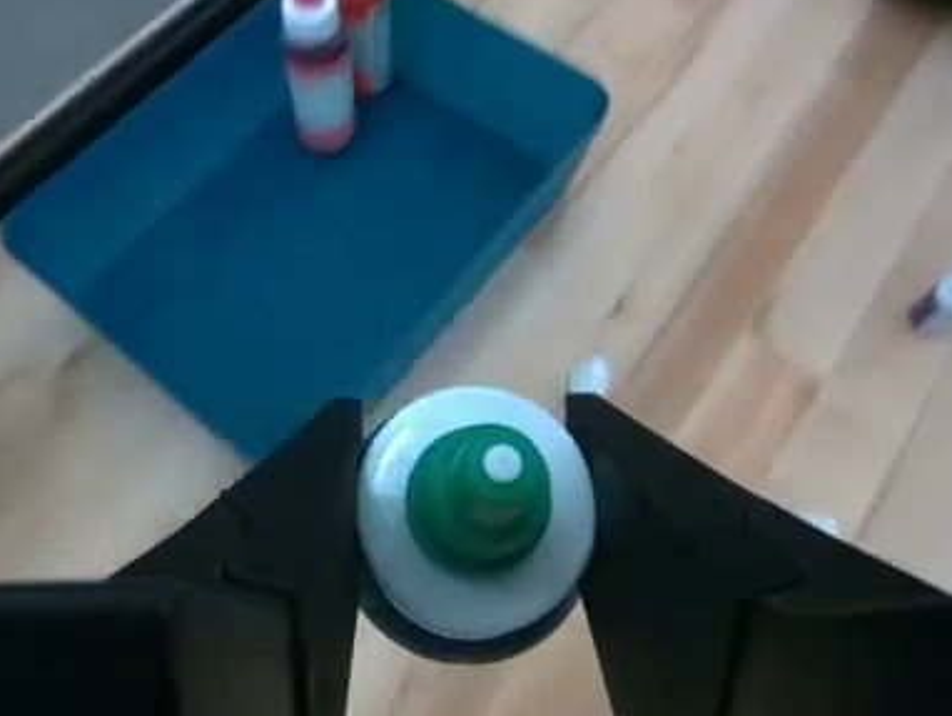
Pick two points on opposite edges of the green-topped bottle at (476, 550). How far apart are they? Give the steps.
Real size ≈ 3.0 cm
Edges: (476, 387), (476, 659)
Size in the image = 659 − 387 = 272 px
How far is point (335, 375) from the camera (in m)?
0.411
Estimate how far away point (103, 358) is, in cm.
41.6
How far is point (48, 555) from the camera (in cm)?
37.0
